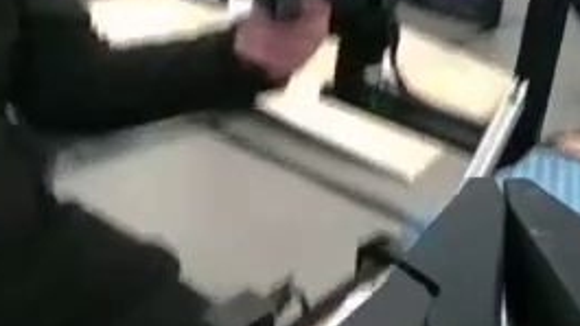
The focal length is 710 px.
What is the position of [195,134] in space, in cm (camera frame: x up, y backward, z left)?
(10.8, -265.3, 32.2)

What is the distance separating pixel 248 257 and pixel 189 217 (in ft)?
0.862

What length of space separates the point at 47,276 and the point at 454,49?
3.065m

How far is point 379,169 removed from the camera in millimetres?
2477

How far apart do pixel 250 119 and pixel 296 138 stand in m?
0.237

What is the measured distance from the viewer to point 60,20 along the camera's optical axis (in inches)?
32.27

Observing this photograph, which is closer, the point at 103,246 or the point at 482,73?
the point at 103,246

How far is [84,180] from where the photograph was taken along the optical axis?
232.6cm

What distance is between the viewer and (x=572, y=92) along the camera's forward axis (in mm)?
3114

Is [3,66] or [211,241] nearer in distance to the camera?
[3,66]

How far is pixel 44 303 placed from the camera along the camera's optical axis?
2.522 feet

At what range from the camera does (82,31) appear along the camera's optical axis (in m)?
0.837

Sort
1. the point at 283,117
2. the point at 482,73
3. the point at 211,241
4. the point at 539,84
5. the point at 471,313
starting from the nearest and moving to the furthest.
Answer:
the point at 471,313 → the point at 539,84 → the point at 211,241 → the point at 283,117 → the point at 482,73

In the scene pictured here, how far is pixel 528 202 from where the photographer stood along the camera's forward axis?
0.291 ft

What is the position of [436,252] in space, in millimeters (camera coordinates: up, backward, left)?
(-10, -77, -16)

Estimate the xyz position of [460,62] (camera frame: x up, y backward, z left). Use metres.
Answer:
(0.493, -3.385, -0.842)

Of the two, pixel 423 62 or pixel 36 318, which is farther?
pixel 423 62

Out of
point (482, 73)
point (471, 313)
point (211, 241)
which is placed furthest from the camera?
point (482, 73)

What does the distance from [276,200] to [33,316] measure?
4.979 ft

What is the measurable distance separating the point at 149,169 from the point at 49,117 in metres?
1.560

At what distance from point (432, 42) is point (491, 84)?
0.600m

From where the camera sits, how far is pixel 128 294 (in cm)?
80.9

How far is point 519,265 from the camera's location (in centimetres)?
8.3
